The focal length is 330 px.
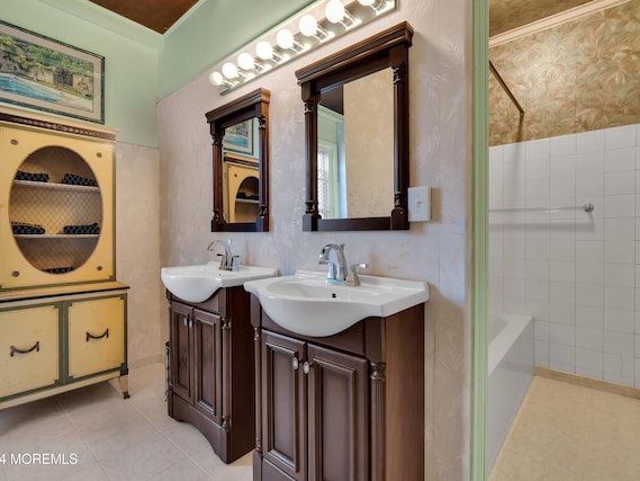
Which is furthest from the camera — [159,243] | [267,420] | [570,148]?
[159,243]

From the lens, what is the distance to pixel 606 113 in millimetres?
2190

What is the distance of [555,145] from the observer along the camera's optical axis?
2.39 m

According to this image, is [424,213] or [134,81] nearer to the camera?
[424,213]

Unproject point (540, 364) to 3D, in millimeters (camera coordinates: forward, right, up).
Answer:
(2477, 1673, -938)

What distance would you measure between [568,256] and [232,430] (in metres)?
2.48

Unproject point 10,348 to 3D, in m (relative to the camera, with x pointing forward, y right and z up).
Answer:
(1.83, -1.68, -0.59)

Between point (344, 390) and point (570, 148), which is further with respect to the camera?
point (570, 148)

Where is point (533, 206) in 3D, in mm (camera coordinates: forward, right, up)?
(2507, 1641, 259)

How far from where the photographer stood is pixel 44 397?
1925mm

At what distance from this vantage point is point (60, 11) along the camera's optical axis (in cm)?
231

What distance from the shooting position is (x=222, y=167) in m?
2.20

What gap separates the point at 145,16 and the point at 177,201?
1383mm

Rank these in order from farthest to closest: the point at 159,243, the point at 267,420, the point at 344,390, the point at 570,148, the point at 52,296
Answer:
the point at 159,243 > the point at 570,148 > the point at 52,296 > the point at 267,420 > the point at 344,390

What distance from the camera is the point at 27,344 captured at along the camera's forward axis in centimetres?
188

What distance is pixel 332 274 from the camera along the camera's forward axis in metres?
1.47

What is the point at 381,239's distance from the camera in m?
1.40

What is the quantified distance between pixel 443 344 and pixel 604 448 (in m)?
1.25

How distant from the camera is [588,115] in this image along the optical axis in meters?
2.26

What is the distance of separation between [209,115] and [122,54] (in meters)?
1.10

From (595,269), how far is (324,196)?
203cm

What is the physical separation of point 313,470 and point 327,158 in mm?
1297

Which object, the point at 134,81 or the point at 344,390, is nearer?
the point at 344,390
